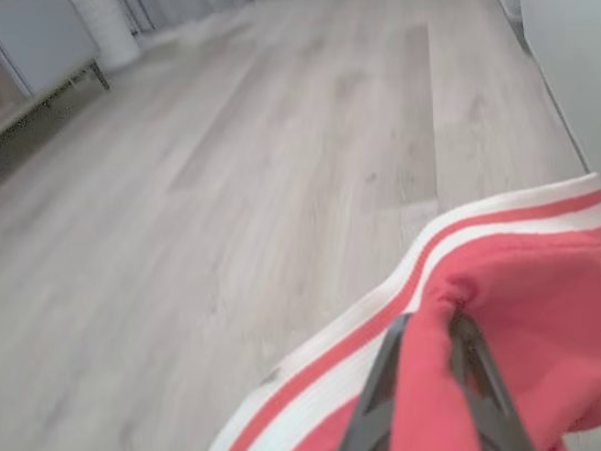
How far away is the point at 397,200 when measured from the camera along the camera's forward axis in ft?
3.73

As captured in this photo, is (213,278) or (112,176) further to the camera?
(112,176)

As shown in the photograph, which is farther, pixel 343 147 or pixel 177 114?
pixel 177 114

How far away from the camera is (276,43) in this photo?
252.6cm

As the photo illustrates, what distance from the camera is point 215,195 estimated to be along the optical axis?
4.836 feet

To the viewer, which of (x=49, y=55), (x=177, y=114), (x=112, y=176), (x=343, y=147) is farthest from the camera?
(x=49, y=55)

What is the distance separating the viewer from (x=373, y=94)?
5.449 feet

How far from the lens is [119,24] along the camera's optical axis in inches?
118.74

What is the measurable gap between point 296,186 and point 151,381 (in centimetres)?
58.0

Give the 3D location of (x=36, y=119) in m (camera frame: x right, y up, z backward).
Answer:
(-1.145, 0.460, -2.783)

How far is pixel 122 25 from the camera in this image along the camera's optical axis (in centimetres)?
305.0

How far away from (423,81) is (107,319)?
105.3 cm

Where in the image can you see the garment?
(566, 314)

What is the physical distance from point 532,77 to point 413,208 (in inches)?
23.54

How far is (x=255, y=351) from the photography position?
92.6 cm

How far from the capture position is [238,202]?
4.555 feet

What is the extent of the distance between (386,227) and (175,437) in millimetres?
534

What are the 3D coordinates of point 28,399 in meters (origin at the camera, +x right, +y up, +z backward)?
(-0.484, -0.318, -1.065)
